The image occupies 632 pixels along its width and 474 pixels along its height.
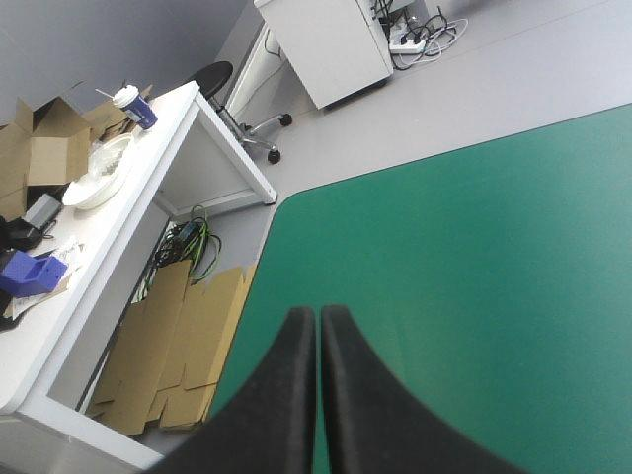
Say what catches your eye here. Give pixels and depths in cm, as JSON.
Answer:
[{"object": "white desk", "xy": [118, 227], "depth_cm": 132.9}]

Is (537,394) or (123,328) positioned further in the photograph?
(123,328)

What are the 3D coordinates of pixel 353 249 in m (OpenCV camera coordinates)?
(0.040, 0.036, 0.479)

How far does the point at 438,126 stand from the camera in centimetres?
196.0

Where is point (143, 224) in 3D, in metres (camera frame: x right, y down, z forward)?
(-0.754, 0.053, 2.189)

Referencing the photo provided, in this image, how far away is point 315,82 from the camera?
241.0 cm

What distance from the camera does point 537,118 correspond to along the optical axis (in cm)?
171.2

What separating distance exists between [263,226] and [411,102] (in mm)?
861

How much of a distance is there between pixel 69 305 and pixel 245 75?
248.7 centimetres

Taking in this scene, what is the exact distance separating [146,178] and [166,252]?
782 millimetres

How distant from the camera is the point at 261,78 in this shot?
329.1cm

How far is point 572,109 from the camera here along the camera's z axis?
1659 millimetres

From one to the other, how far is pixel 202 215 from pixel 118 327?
609mm

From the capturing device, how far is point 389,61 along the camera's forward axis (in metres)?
2.399

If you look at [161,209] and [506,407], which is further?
[161,209]

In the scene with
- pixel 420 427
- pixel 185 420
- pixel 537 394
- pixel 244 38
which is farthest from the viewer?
pixel 244 38

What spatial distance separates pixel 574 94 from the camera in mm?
1703

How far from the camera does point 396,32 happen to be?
269.1 cm
